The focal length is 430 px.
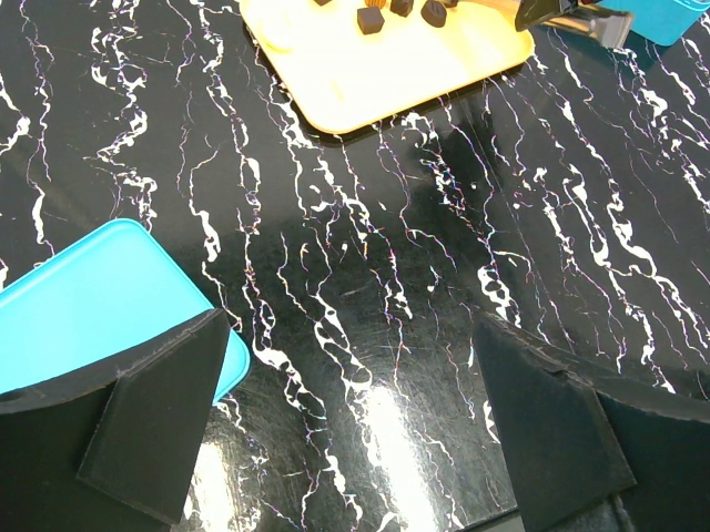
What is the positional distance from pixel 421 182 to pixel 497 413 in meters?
0.348

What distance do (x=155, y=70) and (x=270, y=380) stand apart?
1.144ft

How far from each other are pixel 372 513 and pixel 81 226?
35.2 cm

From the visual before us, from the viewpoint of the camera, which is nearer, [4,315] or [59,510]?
[59,510]

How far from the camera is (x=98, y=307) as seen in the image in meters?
0.362

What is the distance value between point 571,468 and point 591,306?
0.388 metres

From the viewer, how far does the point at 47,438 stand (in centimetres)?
6.3

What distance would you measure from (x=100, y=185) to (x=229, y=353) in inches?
8.06

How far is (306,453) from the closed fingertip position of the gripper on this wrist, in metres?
0.239

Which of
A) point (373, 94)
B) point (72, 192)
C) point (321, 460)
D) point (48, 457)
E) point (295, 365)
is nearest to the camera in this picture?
point (48, 457)

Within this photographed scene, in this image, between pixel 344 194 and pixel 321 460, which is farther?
pixel 344 194

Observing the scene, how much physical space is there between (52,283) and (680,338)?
1.920ft

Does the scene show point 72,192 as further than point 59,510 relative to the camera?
Yes

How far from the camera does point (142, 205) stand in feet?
1.316

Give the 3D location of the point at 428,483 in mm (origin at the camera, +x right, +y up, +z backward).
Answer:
(59, -174, -350)

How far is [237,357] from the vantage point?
0.362 m

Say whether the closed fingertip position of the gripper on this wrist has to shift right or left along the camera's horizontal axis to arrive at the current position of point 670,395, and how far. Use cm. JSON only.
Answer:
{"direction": "right", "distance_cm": 6.0}

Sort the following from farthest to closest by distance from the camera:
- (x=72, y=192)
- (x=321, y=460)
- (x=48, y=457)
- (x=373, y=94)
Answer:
(x=373, y=94) > (x=72, y=192) > (x=321, y=460) > (x=48, y=457)

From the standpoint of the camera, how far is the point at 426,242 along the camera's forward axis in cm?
42.4

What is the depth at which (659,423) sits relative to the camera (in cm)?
6.0

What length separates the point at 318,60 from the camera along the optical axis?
18.94 inches

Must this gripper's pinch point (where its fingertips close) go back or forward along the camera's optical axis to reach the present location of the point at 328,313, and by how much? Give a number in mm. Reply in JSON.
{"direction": "forward", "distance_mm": 239}

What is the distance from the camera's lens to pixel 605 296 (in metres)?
0.428

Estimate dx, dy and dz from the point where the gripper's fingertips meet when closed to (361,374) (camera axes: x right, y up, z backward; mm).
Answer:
(6, -71, -224)

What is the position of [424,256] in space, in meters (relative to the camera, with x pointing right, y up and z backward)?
(0.065, 0.013, -0.419)

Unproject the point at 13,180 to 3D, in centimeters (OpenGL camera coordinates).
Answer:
(-31.6, 8.3, -39.4)

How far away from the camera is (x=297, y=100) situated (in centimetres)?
44.9
